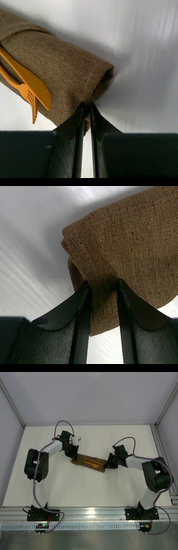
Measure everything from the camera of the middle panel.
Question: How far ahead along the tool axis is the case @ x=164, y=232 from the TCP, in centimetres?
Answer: 2.1 centimetres

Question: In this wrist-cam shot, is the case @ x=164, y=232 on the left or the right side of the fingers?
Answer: right

